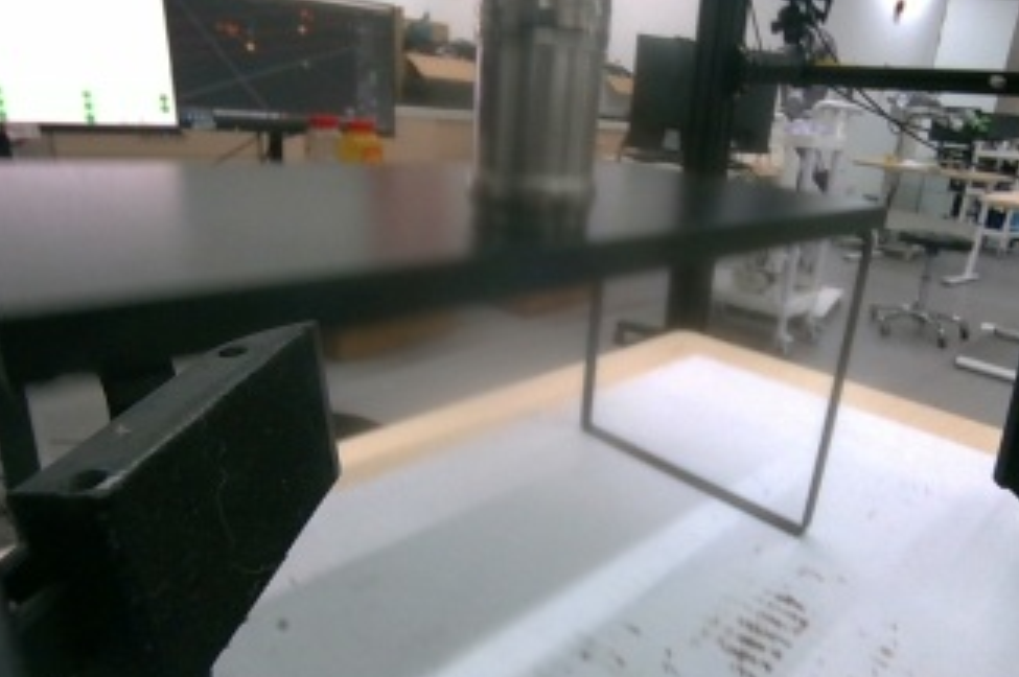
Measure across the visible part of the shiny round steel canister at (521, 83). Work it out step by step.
Real size ≈ 3.8 cm
Opposite edges: (476, 81), (601, 87)
Size in pixels = √((601 - 476)² + (87 - 81)²) = 125 px
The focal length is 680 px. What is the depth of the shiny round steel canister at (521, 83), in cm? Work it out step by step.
Distance from the camera = focal length × real size / size in pixels = 680 × 3.8 / 125 = 20.7 cm
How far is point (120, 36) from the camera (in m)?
1.310
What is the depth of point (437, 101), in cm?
289.5
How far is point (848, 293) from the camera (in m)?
3.772
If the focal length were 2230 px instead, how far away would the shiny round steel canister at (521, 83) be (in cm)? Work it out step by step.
Distance from the camera = focal length × real size / size in pixels = 2230 × 3.8 / 125 = 67.8 cm
